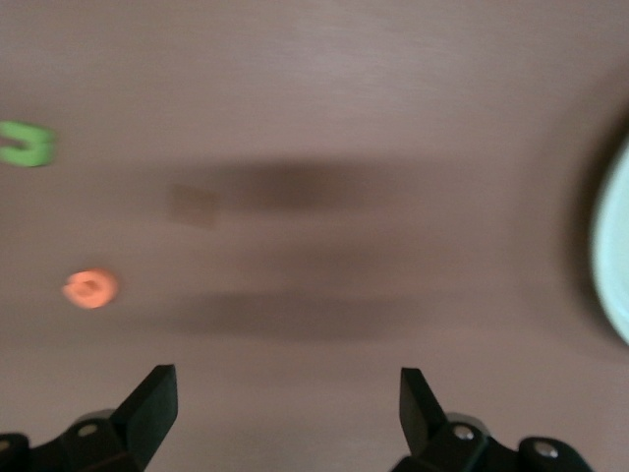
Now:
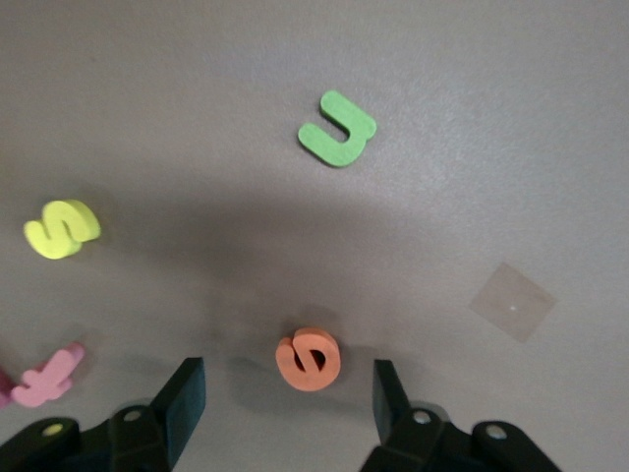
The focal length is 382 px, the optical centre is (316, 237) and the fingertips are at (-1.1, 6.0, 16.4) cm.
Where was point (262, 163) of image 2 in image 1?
out of view
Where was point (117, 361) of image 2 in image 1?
out of view
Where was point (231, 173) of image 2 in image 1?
out of view
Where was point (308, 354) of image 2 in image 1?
[84, 285]
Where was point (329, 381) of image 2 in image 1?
[105, 296]
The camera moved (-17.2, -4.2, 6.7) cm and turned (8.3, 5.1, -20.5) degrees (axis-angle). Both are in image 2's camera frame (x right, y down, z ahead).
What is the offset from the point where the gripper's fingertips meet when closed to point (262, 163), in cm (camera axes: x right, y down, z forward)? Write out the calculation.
In image 1: out of view, so can't triangulate
Depth by eye ≈ 15.3 cm
Right of the camera = (x − centre x) × depth ÷ focal length = (262 − 316) × 15.3 ÷ 382 = -2.2 cm
Down from the camera = (y − centre y) × depth ÷ focal length = (163 − 237) × 15.3 ÷ 382 = -3.0 cm
Offset = (right, down, depth) − fingertips = (-2.2, -3.0, 15.3) − (-1.1, 6.0, 16.4) = (-1.1, -9.0, -1.1) cm
Is that point where the fingertips would close? no
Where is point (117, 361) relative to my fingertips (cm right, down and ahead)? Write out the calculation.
In image 1: out of view, so can't triangulate
Depth by eye ≈ 16.7 cm
Right of the camera = (x − centre x) × depth ÷ focal length = (117 − 316) × 16.7 ÷ 382 = -8.7 cm
Down from the camera = (y − centre y) × depth ÷ focal length = (361 − 237) × 16.7 ÷ 382 = 5.4 cm
Offset = (right, down, depth) − fingertips = (-8.7, 5.4, 16.7) − (-1.1, 6.0, 16.4) = (-7.6, -0.6, 0.3) cm
Is that point where the fingertips would close? no
